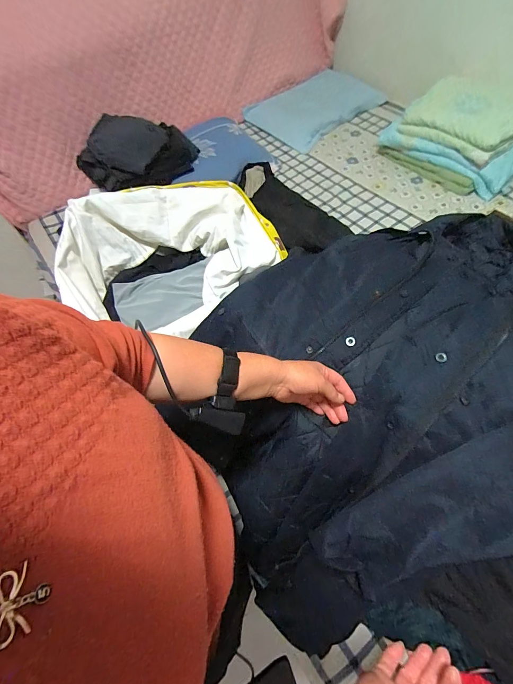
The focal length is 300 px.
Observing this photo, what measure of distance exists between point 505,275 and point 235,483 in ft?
1.988

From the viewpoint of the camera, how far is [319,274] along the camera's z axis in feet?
1.969

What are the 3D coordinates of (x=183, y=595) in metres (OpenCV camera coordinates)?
(-0.050, 0.174, 0.207)

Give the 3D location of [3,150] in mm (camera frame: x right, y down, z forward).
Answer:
(-916, -694, 1090)

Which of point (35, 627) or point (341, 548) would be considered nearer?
point (35, 627)

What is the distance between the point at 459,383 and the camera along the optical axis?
447 mm

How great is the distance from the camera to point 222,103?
1.394m

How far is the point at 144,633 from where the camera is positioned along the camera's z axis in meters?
0.177

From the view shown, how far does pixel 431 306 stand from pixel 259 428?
0.354 metres

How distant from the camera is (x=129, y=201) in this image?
728 millimetres

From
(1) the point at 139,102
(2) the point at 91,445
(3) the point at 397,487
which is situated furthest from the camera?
(1) the point at 139,102

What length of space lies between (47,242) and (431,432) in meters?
1.486

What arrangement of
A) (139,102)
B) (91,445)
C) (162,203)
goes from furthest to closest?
1. (139,102)
2. (162,203)
3. (91,445)

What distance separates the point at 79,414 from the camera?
0.205m

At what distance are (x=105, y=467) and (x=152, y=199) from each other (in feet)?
2.341

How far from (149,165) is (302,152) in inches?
28.90

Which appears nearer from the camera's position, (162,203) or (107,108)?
(162,203)

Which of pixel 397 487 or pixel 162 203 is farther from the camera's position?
pixel 162 203

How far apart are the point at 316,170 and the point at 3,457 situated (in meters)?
1.565

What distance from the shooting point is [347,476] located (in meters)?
0.480

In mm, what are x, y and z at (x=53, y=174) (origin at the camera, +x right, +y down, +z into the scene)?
(-835, -689, 1237)

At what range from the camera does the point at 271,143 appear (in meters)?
1.527

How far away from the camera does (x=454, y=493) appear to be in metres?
0.424
